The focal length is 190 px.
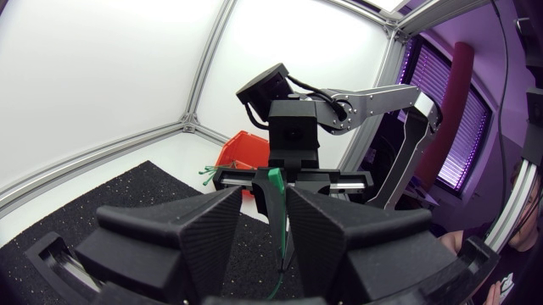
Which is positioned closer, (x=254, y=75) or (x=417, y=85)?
(x=254, y=75)

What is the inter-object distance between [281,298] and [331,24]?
878mm

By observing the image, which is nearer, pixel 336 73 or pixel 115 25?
pixel 115 25

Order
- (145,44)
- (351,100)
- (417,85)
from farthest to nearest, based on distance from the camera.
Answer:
(417,85) → (145,44) → (351,100)

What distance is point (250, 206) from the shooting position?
0.515 m

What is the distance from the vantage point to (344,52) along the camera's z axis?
0.665 meters

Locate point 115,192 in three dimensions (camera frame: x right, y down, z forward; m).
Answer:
(-0.328, 0.121, 0.323)

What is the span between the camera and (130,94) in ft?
1.526

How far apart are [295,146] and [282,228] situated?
0.256 feet

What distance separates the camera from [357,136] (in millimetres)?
697

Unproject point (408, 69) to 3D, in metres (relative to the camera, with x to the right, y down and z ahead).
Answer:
(1.935, -0.927, 1.910)

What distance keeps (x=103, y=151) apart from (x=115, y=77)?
20.1cm

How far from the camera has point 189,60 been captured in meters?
0.685

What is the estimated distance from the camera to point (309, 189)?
15.3 cm

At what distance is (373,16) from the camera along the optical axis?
0.571m

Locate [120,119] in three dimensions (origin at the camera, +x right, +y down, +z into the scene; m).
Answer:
(-0.430, -0.058, 0.463)

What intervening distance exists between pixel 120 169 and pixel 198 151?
321 mm

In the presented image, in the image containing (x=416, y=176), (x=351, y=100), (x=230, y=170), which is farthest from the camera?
(x=416, y=176)

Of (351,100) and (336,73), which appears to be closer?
(351,100)

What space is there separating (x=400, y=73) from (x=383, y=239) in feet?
9.522

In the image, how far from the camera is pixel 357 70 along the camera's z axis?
2.205 ft

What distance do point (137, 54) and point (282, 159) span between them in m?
0.516

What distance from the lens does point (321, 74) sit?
0.706 meters
